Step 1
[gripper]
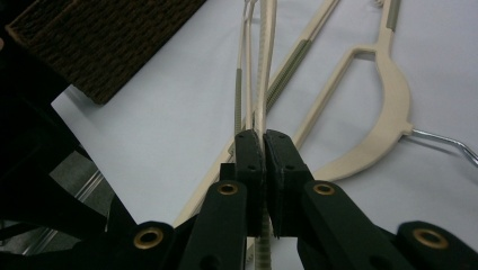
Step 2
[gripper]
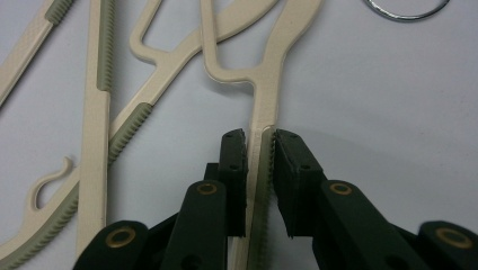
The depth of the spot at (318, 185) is 7.1 centimetres.
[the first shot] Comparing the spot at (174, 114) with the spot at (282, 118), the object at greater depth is the spot at (174, 114).
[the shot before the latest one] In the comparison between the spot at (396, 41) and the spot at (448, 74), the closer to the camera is the spot at (448, 74).
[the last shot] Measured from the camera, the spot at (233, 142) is 8.6 centimetres away.
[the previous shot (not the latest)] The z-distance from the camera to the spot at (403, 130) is 17.9 centimetres.
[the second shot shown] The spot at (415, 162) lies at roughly 10.6 centimetres from the camera.
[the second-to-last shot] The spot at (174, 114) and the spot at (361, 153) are 21.8 centimetres apart.
